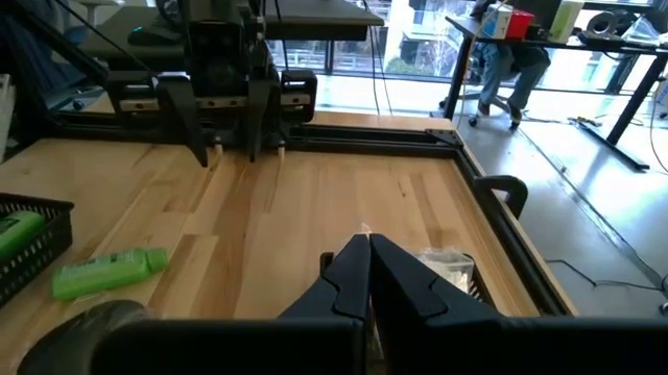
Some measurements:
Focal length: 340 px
The estimated width of the green bottle at pixel x=112, y=271 is 3.3 cm.
In camera coordinates, the green bottle at pixel x=112, y=271 has a depth of 33.7 cm.
